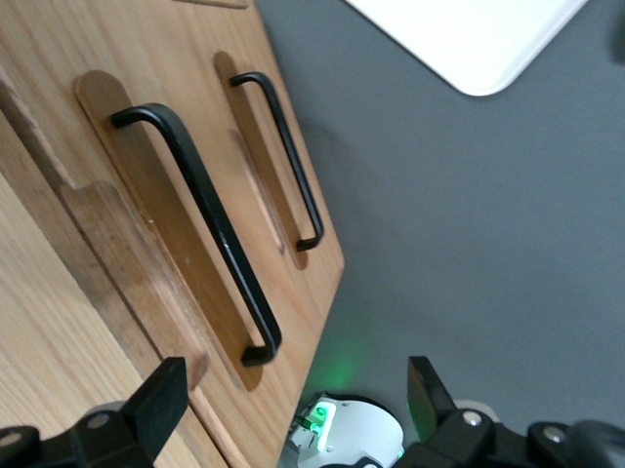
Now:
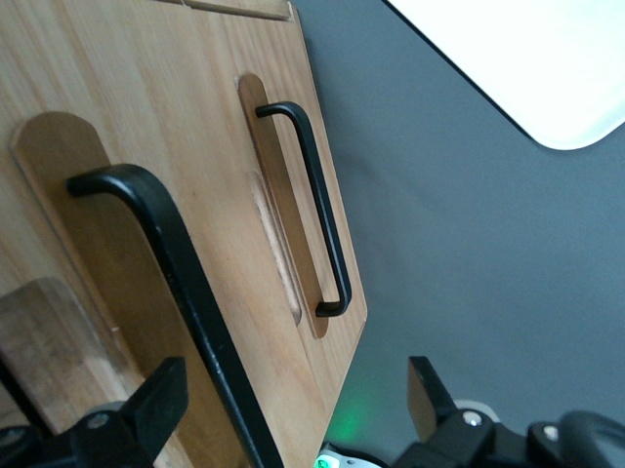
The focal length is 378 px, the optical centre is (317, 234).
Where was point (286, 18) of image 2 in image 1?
[246, 6]
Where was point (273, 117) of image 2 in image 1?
[244, 86]
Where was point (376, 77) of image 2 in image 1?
[327, 52]
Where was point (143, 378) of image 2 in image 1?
[172, 261]
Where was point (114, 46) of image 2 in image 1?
[125, 27]
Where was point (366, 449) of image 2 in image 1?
[359, 392]
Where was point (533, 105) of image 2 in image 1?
[455, 62]
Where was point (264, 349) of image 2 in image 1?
[256, 266]
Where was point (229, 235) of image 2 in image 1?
[220, 174]
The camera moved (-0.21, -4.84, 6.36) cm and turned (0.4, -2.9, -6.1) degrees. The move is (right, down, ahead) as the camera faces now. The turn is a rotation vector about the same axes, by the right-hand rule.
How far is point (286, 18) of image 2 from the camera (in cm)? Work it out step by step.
In image 1: (246, 6)
Lens distortion: small
Corrected for the turn = (246, 6) rotated by (-0.4, 2.9, 6.1) degrees = (290, 6)
Disparity in y = 6 − 18 = -12 px
Pixels from centre = 6 − 234 = -228 px
Depth = (focal length × move down − pixels from centre × move ahead) ÷ disparity = (378 × (-4.84) − (-228) × 6.36) ÷ (-12) = (-1829.52 − (-1450.08)) ÷ (-12) = -379.44 ÷ (-12) = 31.6 cm
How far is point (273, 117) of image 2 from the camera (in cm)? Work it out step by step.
In image 1: (244, 86)
Lens distortion: small
Corrected for the turn = (244, 86) rotated by (-0.4, 2.9, 6.1) degrees = (280, 84)
Disparity in y = 84 − 117 = -33 px
Pixels from centre = 84 − 234 = -150 px
Depth = (focal length × move down − pixels from centre × move ahead) ÷ disparity = (378 × (-4.84) − (-150) × 6.36) ÷ (-33) = (-1829.52 − (-954)) ÷ (-33) = -875.52 ÷ (-33) = 26.5 cm
